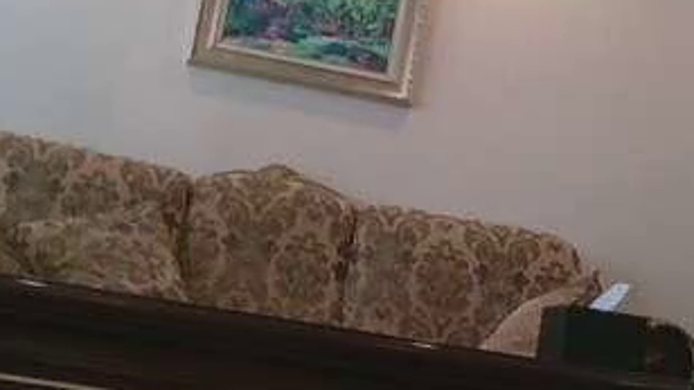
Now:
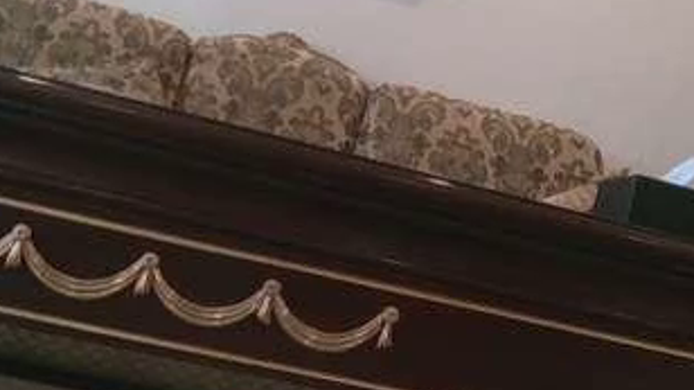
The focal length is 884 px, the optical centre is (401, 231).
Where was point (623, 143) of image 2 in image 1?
[596, 242]
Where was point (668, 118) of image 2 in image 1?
[640, 213]
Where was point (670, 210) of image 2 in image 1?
[596, 339]
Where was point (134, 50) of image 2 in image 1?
[139, 195]
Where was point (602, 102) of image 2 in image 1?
[577, 203]
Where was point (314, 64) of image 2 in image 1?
[305, 193]
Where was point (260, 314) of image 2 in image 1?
out of view
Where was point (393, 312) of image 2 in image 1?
out of view
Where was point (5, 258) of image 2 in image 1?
out of view
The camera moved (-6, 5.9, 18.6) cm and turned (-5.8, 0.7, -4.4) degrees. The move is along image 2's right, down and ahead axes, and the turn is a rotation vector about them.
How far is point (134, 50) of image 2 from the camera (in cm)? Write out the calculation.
Match in image 1: (139, 195)
Lens distortion: small
With the camera's turn undone = (139, 195) rotated by (5.8, -0.7, 4.4) degrees = (131, 84)
Disparity in y = 84 − 50 = 34 px
Pixels from centre = 84 − 231 = -147 px
Depth = (focal length × move down − pixels from centre × move ahead) ÷ disparity = (884 × 5.9 − (-147) × 18.6) ÷ 34 = (5215.6 − (-2734.2)) ÷ 34 = 7949.8 ÷ 34 = 233.8 cm
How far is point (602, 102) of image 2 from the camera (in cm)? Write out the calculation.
Match in image 1: (577, 203)
Lens distortion: small
With the camera's turn undone = (577, 203) rotated by (5.8, -0.7, 4.4) degrees = (572, 126)
Disparity in x = 572 − 602 = -30 px
Pixels from centre = 572 − 401 = 171 px
Depth = (focal length × move right − pixels from centre × move ahead) ÷ disparity = (884 × (-6) − 171 × 18.6) ÷ (-30) = (-5304 − 3180.6) ÷ (-30) = -8484.6 ÷ (-30) = 282.8 cm
